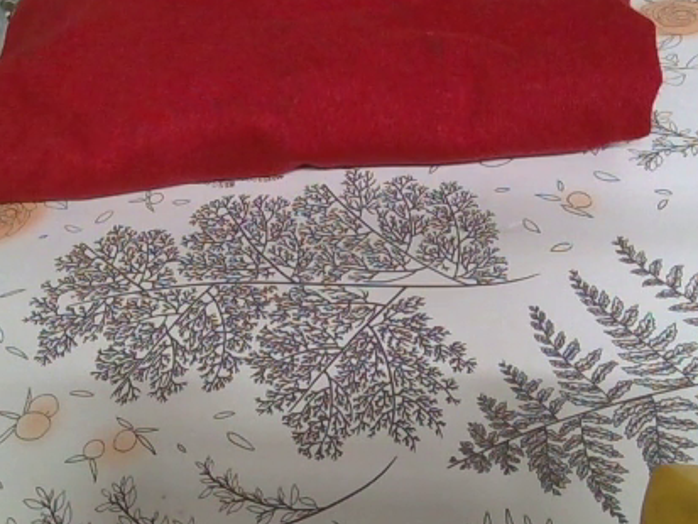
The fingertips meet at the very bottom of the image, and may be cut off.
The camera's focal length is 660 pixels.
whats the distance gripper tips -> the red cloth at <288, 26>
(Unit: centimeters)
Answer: 18.8 centimeters.
